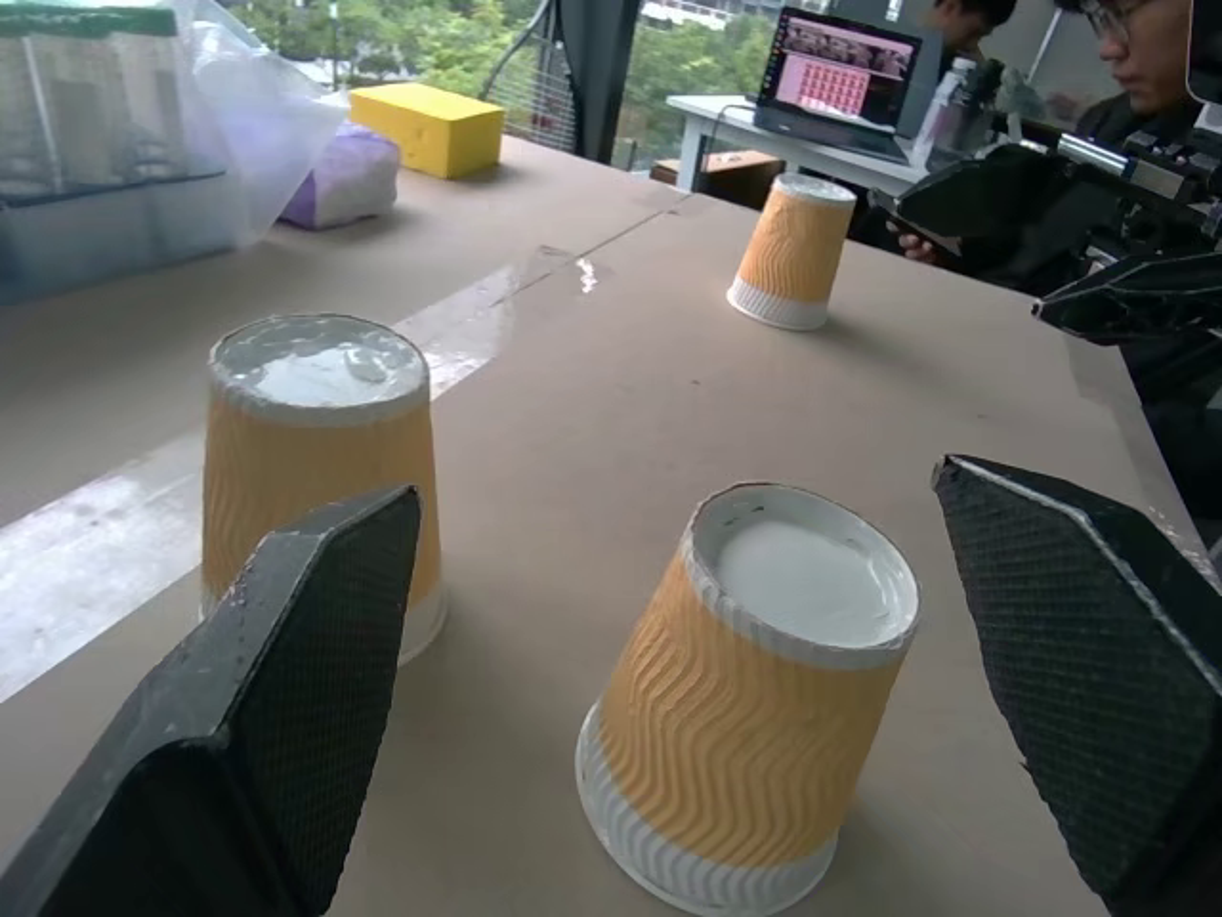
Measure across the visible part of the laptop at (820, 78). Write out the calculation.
True size ≈ 25.2 cm
Edge pixels: (768, 66), (905, 99)
Size in the image = √((905 − 768)² + (99 − 66)²) = 141 px
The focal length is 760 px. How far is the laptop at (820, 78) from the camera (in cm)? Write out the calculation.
Distance = focal length × true size ÷ size in the image = 760 × 25.2 ÷ 141 = 135.8 cm
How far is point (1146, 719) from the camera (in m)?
0.061
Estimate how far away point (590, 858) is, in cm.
18.4
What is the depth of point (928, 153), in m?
1.307
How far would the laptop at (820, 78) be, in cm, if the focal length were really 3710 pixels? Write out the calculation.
Distance = focal length × true size ÷ size in the image = 3710 × 25.2 ÷ 141 = 663.1 cm
